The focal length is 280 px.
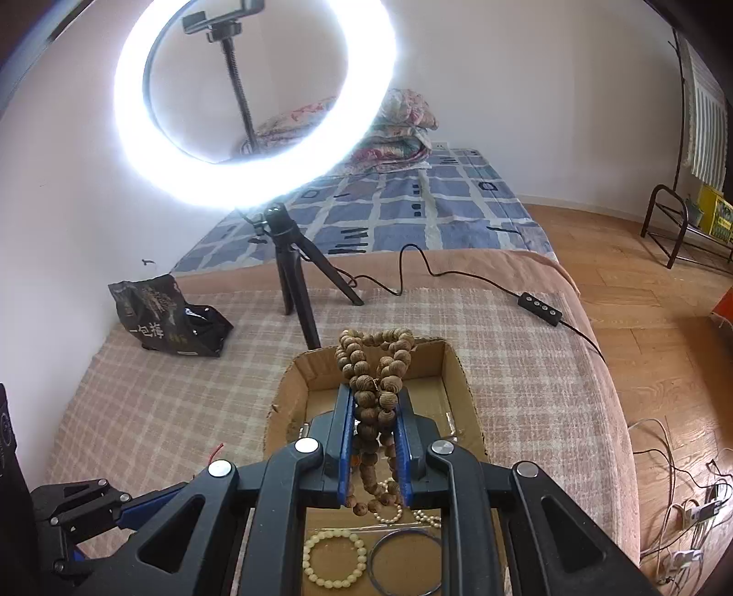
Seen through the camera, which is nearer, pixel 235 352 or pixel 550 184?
pixel 235 352

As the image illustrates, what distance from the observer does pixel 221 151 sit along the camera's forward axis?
0.846 meters

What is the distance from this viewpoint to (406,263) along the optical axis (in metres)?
0.479

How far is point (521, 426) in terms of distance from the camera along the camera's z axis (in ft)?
0.813

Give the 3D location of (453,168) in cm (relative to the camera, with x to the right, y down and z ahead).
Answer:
(33.0, -58.5, 94.9)

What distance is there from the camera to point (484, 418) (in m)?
0.265

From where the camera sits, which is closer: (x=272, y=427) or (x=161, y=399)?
(x=272, y=427)

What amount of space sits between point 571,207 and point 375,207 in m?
1.401

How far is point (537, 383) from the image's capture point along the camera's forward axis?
279 mm

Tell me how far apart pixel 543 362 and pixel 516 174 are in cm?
143.6

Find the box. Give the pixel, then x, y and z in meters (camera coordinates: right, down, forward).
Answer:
(458,372), at (0.083, 0.049, 0.247)

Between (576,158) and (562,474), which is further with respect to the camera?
(576,158)

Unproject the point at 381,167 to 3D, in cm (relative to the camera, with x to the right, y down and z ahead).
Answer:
(4.7, -56.7, 94.8)

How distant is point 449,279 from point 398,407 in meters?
0.364

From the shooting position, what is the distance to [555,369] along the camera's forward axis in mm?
287

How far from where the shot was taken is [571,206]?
4.235ft

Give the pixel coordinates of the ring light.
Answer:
(257, 96)

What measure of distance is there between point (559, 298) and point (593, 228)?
128.7 cm

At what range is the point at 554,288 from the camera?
1.275ft
